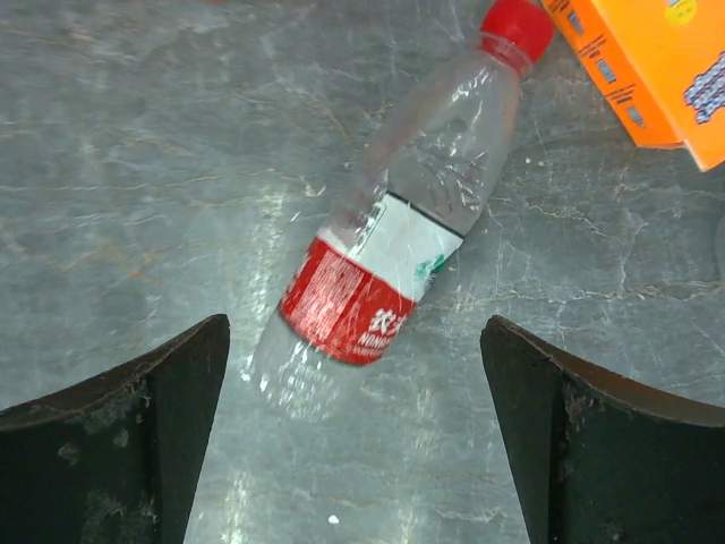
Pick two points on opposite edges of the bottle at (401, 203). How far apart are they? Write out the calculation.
Physical size: about 6.3 cm
Edges: (354, 170), (460, 244)
Apparent size = sqrt((460 - 354)^2 + (244 - 170)^2) = 129 px
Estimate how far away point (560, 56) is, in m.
0.233
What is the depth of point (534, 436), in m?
0.107
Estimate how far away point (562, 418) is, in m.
0.092
